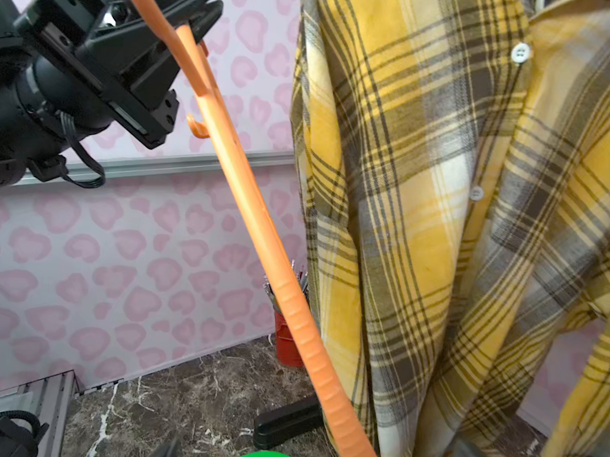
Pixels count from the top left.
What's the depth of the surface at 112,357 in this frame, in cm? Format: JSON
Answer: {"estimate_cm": 74.3}
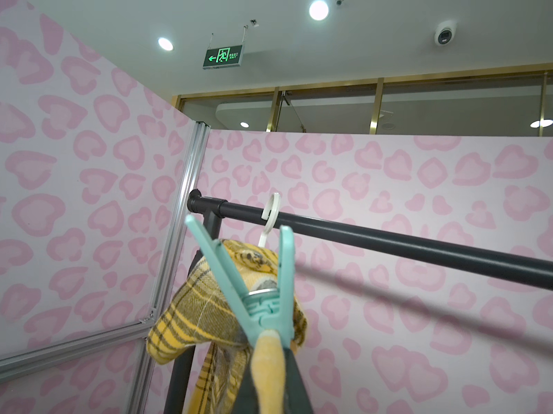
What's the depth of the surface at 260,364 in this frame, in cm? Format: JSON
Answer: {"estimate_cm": 7.4}
